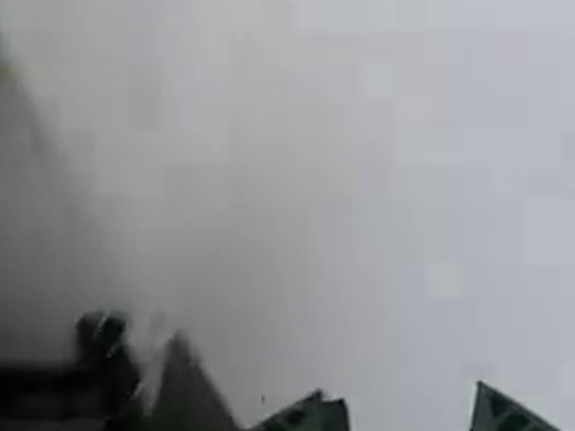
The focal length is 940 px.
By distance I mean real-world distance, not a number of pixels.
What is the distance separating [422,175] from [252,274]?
0.263 m

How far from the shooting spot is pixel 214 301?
36.53 inches

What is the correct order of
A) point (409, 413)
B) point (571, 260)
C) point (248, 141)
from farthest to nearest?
point (248, 141) > point (409, 413) > point (571, 260)

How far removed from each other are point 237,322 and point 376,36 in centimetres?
33.0

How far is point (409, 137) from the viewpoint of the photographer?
2.189ft

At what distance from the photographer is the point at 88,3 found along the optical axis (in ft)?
3.543

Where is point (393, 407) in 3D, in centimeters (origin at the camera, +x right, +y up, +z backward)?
(7.8, -14.3, -69.3)

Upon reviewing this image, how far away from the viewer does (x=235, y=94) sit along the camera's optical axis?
2.820 ft

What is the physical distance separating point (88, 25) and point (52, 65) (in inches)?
3.91

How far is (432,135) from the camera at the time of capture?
0.643m

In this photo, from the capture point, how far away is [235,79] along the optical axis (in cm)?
85.7

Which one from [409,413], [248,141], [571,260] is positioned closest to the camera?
[571,260]

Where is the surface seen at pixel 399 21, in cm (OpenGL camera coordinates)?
(7.9, 13.7, -66.7)

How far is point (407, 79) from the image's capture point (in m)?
0.666

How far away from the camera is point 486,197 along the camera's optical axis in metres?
0.598

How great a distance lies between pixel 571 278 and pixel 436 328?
0.453 feet

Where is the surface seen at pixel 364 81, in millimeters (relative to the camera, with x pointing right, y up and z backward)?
(58, 101, -711)

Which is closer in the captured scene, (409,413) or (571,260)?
(571,260)

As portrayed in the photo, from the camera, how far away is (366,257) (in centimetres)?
72.5

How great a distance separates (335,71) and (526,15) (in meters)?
0.213

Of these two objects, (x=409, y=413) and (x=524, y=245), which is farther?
(x=409, y=413)

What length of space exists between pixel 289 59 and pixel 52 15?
0.461 m
